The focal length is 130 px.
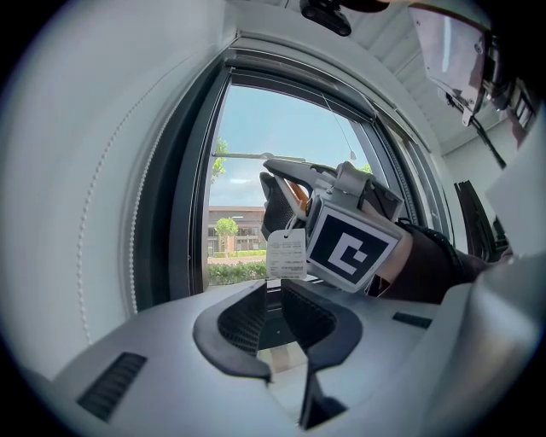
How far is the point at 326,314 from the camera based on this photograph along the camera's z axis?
0.055 m

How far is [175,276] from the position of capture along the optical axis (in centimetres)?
14.9

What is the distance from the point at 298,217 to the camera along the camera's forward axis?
0.145m

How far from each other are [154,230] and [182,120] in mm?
208

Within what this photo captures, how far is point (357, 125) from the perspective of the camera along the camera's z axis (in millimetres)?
585

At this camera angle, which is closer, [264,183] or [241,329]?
[241,329]

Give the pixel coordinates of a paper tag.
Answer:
(285, 254)

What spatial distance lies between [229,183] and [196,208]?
0.128 m

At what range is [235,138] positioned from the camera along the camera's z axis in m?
0.347

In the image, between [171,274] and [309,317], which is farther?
[171,274]

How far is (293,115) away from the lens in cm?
43.9

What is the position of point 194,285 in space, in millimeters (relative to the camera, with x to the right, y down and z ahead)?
(-123, 107, 170)

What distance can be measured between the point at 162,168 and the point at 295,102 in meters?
0.609

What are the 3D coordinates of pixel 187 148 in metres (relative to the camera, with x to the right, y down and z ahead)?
(-0.160, -0.129, 0.199)

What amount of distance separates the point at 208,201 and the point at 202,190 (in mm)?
26

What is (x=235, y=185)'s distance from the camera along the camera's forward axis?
0.315 metres

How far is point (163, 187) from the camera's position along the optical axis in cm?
15.3

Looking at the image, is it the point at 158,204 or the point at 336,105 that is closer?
the point at 158,204
